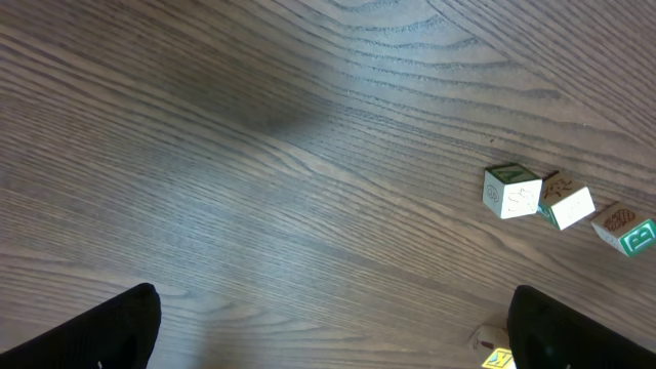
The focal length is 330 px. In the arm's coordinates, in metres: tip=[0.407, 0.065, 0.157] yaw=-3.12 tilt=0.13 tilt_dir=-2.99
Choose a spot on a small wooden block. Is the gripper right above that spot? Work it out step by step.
Small wooden block: pixel (566, 206)
Where the gripper would land: (301, 136)
Error right in the image ≈ 0.205 m
Error up in the image ≈ -0.053 m
Image right, in the arm's axes = (cos(yaw), sin(yaw)) = (cos(-3.12), sin(-3.12)) = (-1.000, -0.022)
Image up, in the arm's axes = (-sin(yaw), cos(yaw)) = (0.022, -1.000)
Move = error right * image right + error up * image up = 0.205 * (-1.000, -0.022) + (-0.053) * (0.022, -1.000) = (-0.206, 0.048) m
Target = tip + move = (0.407, 0.065) + (-0.206, 0.048) = (0.201, 0.113) m
Distance to move = sqrt((-0.206)^2 + 0.048^2) = 0.212 m
Lined up (within 0.02 m)? 0.212 >= 0.02, so no
